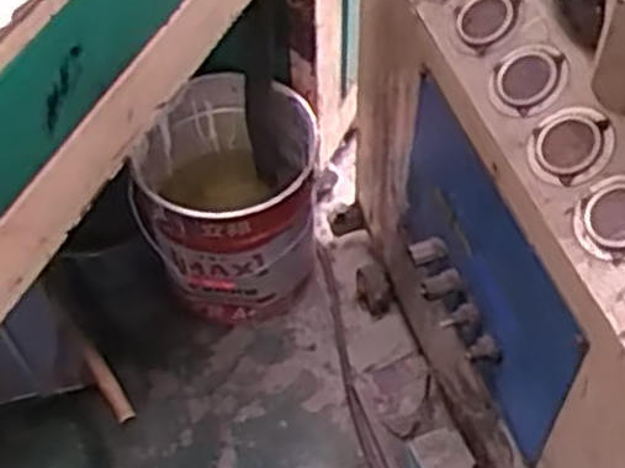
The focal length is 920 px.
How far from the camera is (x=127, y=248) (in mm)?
1732

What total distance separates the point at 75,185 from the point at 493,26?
502 millimetres

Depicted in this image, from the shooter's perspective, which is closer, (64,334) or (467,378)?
(467,378)

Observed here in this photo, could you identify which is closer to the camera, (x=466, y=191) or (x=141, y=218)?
(x=466, y=191)

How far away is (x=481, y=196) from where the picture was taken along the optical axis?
1.16 metres

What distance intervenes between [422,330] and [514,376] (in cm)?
40.0

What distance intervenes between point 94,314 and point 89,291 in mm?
67

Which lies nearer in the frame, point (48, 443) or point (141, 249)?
point (48, 443)

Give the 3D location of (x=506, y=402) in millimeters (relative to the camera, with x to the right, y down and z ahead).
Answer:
(255, 222, 1208)

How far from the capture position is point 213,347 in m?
1.64

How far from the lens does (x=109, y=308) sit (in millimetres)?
1709

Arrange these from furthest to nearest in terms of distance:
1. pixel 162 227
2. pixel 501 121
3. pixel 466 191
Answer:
pixel 162 227 → pixel 466 191 → pixel 501 121

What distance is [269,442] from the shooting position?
155.0 centimetres

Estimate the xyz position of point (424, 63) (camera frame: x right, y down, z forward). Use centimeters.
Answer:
(14.2, -21.6, 115.9)

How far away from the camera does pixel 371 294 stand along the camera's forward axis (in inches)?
65.24

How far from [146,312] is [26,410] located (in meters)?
0.27

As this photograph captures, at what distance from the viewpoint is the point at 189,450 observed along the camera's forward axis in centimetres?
154.2

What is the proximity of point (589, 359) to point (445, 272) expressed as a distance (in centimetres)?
36.7

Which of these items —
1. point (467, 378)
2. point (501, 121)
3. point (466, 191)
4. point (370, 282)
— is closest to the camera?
point (501, 121)

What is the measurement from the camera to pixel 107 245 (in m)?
1.73

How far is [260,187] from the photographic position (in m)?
1.73

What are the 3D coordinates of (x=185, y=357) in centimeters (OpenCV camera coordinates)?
(-22.6, 22.0, 163.5)

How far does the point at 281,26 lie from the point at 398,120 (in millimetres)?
269
